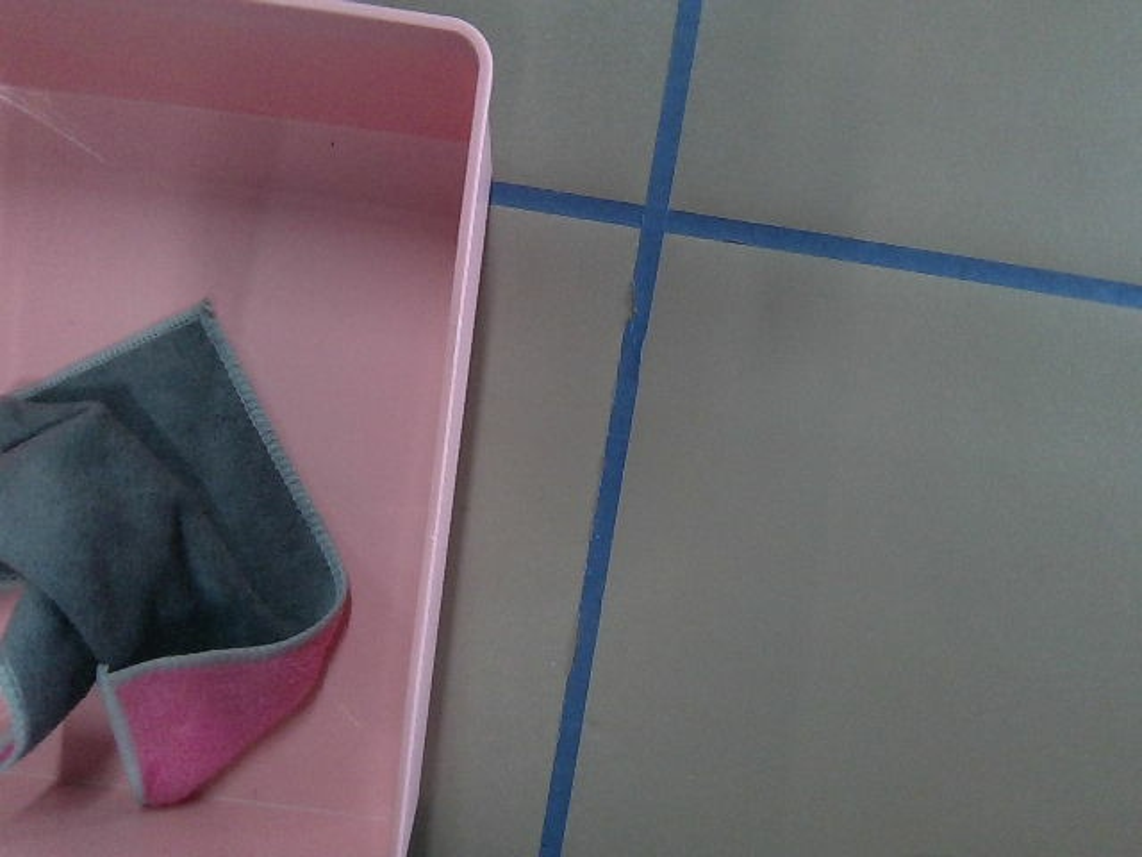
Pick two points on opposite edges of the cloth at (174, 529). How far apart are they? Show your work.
Real span ≈ 21.1 cm
Edge pixels: (174, 316), (174, 802)
Span in the image = 802 − 316 = 486 px
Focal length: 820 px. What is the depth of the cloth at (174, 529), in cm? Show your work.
Depth = focal length × real span ÷ span in the image = 820 × 21.1 ÷ 486 = 35.6 cm
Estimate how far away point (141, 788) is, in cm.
34.9
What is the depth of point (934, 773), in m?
0.376
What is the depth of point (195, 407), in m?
0.360
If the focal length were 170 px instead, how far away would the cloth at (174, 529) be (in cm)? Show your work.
Depth = focal length × real span ÷ span in the image = 170 × 21.1 ÷ 486 = 7.4 cm
